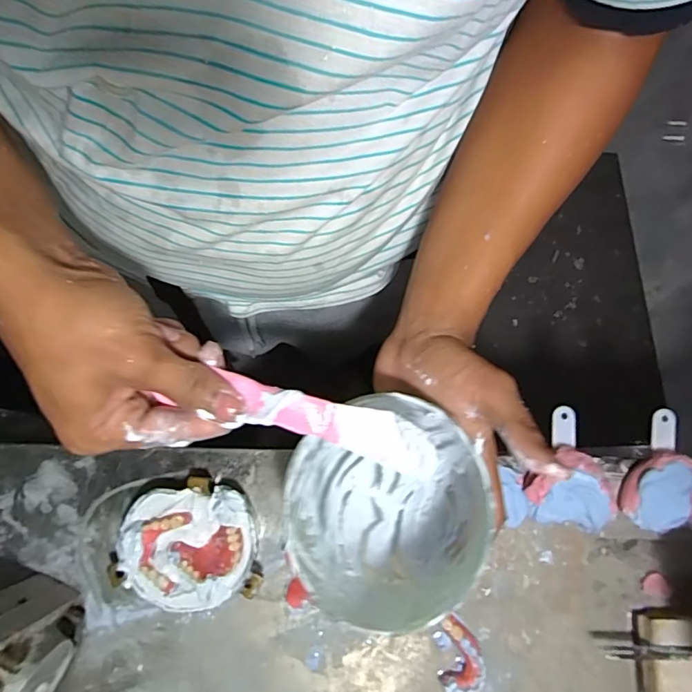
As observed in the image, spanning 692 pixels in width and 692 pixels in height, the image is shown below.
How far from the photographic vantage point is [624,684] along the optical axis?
0.40 meters

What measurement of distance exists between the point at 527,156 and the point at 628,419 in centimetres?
111.1

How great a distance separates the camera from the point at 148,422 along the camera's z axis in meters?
0.26

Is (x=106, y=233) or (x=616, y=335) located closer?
(x=106, y=233)

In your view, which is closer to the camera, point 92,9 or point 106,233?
point 92,9

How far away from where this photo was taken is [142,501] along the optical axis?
402mm

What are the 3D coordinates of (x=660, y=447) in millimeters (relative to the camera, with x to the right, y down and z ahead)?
(275, 89, 435)

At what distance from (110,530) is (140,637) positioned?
8.9cm

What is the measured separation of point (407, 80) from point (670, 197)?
1501 millimetres

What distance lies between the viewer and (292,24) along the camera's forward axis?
20.9 cm

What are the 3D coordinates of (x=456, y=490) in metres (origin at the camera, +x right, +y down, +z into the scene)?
(0.077, 0.101, 0.348)

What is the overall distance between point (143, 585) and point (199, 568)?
4.5 centimetres

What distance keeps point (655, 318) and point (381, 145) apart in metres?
1.33

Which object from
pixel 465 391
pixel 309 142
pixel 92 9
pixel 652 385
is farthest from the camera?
pixel 652 385

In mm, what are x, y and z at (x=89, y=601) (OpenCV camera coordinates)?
(-210, 209, 408)

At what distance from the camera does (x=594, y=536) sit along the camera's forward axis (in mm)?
426

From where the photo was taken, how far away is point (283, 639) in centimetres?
40.8

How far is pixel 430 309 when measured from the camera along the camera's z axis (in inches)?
13.25

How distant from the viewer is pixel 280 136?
261 mm

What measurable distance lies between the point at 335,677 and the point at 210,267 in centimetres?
33.7

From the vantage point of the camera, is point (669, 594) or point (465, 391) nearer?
point (465, 391)

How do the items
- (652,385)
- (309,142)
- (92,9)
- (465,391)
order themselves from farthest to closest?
1. (652,385)
2. (465,391)
3. (309,142)
4. (92,9)

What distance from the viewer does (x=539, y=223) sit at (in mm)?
339
